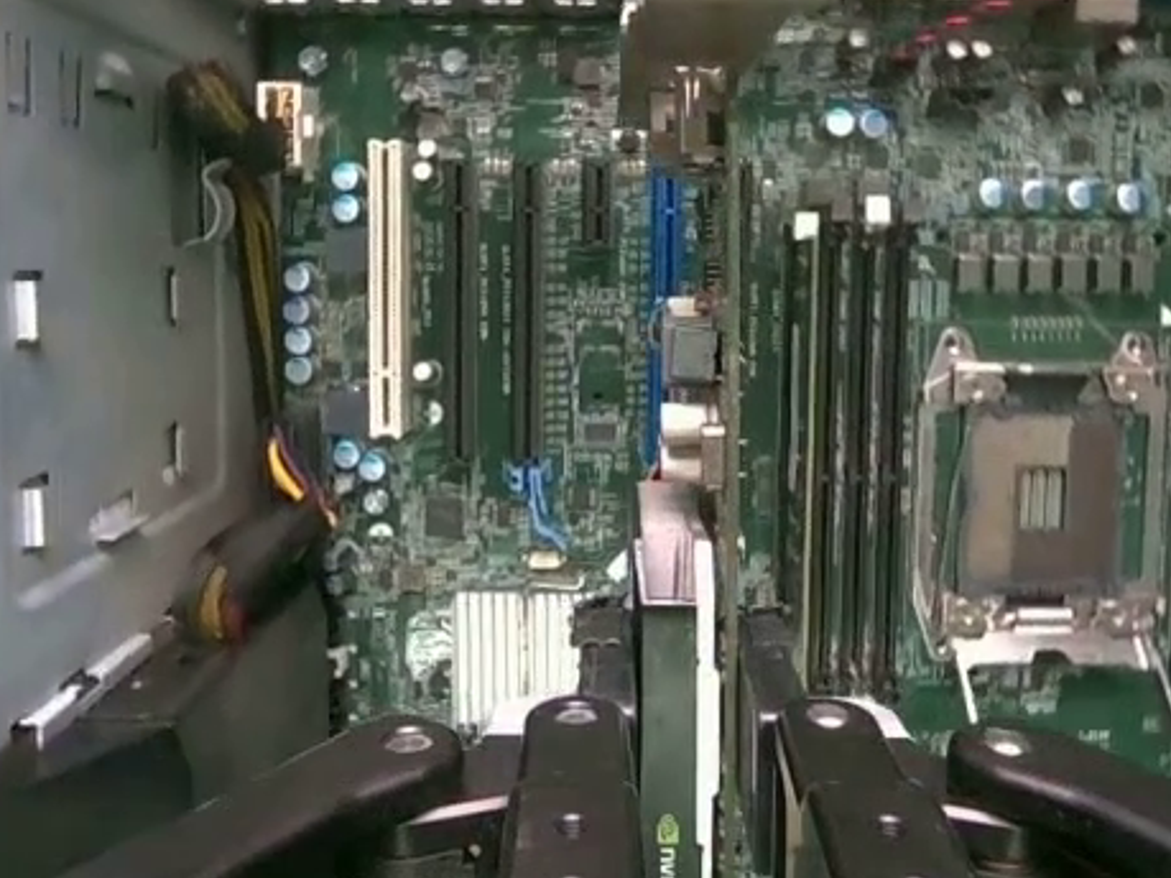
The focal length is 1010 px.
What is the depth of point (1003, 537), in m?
0.30
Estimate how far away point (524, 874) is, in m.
0.08
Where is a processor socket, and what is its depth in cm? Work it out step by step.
Position in the image: (1042, 498)
Edge pixels: (1035, 654), (1044, 363)
Apparent size = √((1044 - 1035)² + (654 - 363)²) = 291 px
Real size ≈ 8.7 cm
Distance from the camera = focal length × real size / apparent size = 1010 × 8.7 / 291 = 30.2 cm
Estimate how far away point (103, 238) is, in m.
0.21
